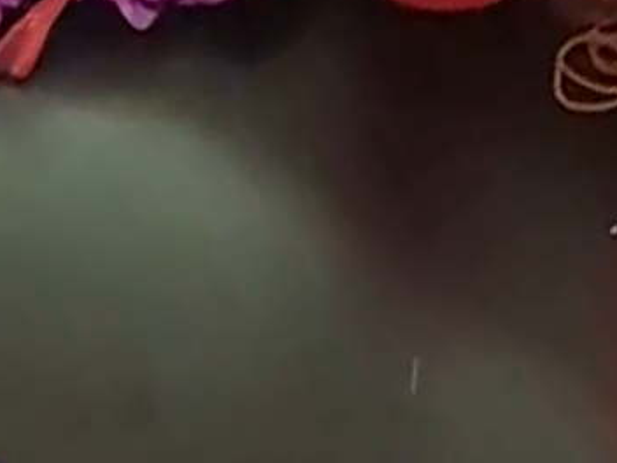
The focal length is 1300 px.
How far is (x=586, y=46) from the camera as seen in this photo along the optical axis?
51.2 cm

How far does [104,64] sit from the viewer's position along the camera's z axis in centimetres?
50.6

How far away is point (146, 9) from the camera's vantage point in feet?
1.676

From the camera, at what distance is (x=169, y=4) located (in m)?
0.515

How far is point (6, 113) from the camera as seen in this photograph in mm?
490

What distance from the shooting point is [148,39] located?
0.516 meters

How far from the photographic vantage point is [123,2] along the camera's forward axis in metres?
0.507
